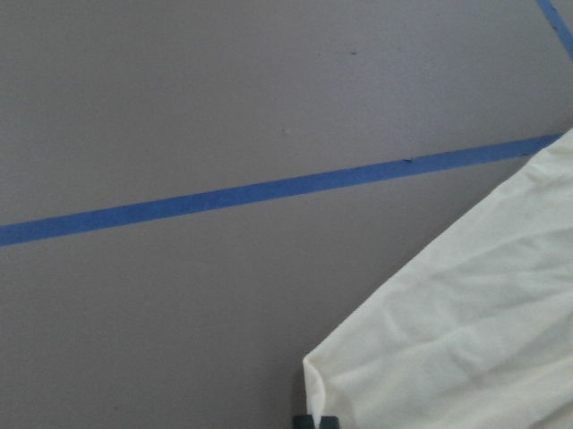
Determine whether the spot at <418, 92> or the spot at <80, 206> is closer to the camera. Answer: The spot at <80, 206>
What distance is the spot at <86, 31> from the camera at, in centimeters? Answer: Approx. 23.9 cm
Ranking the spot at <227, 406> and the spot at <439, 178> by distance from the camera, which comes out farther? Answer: The spot at <439, 178>
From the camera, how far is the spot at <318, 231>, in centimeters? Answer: Approx. 20.1 cm
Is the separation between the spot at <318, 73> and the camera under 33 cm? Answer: Yes
